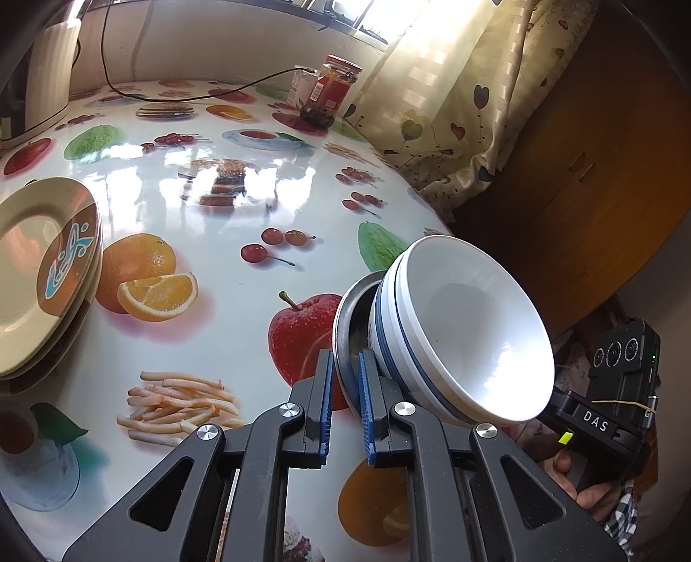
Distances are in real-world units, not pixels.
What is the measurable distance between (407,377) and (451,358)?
75 mm

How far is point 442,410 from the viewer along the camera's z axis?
93 millimetres

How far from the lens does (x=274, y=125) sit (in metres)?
0.342

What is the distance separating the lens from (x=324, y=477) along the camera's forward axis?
0.121m

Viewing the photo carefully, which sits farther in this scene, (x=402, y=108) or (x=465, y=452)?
(x=402, y=108)

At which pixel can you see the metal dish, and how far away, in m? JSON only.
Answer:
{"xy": [345, 320], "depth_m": 0.134}

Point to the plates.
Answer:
[47, 268]

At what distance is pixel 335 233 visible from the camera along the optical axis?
0.245 m

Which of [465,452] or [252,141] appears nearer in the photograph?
[465,452]

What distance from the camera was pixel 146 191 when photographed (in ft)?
0.559

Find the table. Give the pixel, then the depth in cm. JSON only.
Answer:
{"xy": [215, 172], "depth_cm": 22.1}

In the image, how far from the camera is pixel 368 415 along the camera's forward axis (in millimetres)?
76

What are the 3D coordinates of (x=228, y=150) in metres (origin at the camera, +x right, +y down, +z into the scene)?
(-0.131, -0.158, 0.252)

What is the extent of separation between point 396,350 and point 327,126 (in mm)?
451

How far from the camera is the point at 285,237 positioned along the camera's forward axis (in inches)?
8.38

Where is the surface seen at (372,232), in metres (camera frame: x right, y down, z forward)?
(0.031, -0.061, 0.276)

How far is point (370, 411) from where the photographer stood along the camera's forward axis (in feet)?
0.256

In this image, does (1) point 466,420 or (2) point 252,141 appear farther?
(2) point 252,141

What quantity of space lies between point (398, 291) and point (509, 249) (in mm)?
976

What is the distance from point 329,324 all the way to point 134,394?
135mm
